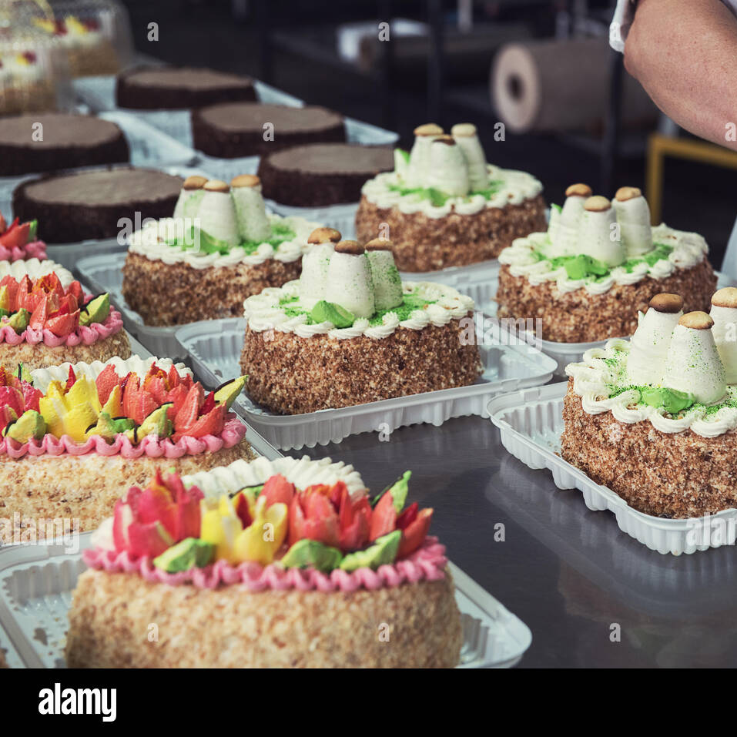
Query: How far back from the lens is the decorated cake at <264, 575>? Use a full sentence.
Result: Looking through the camera, the decorated cake at <264, 575> is about 1.11 meters away.
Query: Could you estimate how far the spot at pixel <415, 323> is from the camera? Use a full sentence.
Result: The spot at pixel <415, 323> has a depth from the camera of 1.56 meters.
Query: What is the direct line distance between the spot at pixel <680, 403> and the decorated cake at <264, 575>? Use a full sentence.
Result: From the spot at pixel <680, 403> to the decorated cake at <264, 575> it is 0.37 meters.
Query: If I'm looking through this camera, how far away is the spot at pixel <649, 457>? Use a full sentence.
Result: The spot at pixel <649, 457> appears at a camera distance of 1.35 meters.
